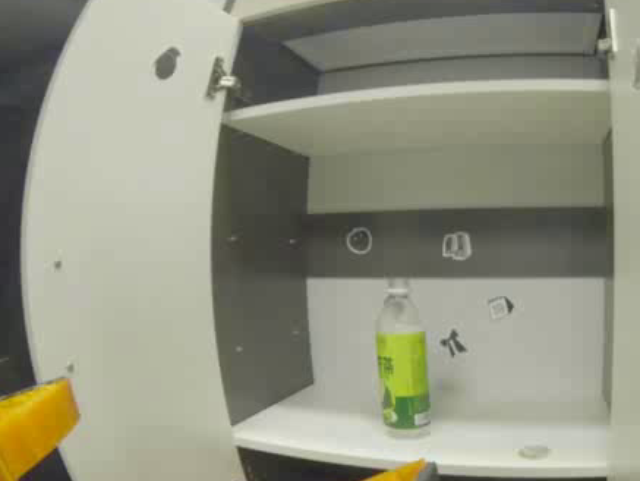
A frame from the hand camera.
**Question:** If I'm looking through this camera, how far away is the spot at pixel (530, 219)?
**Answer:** 62.7 cm.

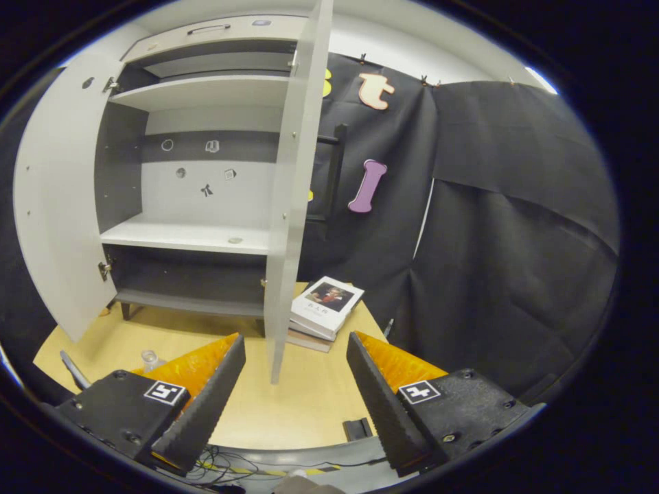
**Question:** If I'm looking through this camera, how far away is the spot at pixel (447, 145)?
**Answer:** 90.5 cm.

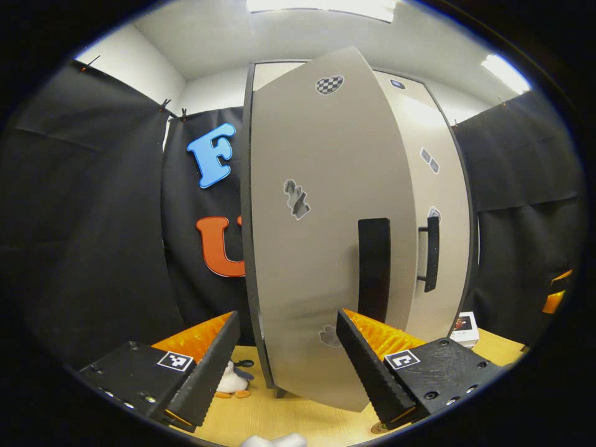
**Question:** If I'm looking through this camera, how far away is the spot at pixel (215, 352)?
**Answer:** 8.2 cm.

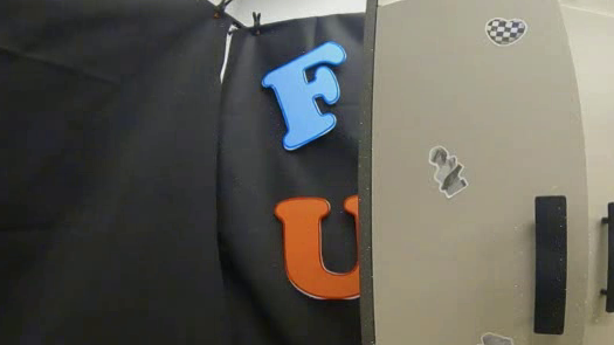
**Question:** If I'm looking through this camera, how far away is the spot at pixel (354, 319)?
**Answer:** 101.3 cm.

